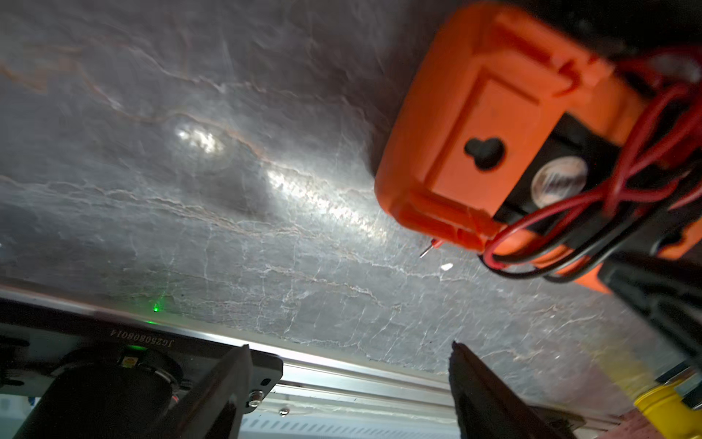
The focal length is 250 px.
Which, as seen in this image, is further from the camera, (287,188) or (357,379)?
(357,379)

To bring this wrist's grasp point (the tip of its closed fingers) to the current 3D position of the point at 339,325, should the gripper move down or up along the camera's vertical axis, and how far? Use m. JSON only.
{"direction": "down", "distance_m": 0.027}

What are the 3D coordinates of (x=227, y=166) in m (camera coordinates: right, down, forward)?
(-0.056, -0.022, 0.114)

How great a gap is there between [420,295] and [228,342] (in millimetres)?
145

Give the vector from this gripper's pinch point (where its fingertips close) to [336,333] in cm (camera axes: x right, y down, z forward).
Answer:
(-1.0, 3.6, 10.0)

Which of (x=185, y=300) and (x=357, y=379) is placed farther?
(x=357, y=379)

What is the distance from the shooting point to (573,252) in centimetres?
10.9

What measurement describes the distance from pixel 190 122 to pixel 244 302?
0.347 feet

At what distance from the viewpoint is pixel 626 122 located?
3.45 inches

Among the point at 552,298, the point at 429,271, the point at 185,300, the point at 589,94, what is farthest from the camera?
the point at 552,298

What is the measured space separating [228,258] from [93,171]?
0.067 meters

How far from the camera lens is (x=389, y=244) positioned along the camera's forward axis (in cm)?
15.7

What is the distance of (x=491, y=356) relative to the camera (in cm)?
26.6

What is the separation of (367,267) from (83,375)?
0.618 ft

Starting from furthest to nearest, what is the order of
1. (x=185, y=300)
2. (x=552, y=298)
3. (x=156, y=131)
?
(x=552, y=298)
(x=185, y=300)
(x=156, y=131)

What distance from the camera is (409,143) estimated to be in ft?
0.318

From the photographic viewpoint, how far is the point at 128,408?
143mm

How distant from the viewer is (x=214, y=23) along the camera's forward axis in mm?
88

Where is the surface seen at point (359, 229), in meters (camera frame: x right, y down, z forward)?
(0.007, 0.007, 0.147)

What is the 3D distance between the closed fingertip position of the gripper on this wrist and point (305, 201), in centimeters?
7.2

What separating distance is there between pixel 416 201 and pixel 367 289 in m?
0.096

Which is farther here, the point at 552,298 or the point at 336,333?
the point at 552,298

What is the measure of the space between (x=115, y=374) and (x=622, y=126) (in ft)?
0.933

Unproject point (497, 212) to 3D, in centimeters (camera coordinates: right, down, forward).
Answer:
(6.4, -0.2, 10.6)

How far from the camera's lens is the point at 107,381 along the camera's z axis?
153 mm

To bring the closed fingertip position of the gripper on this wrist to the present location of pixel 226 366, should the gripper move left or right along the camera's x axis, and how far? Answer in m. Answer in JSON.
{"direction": "left", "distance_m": 0.040}

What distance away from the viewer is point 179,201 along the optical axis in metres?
0.118
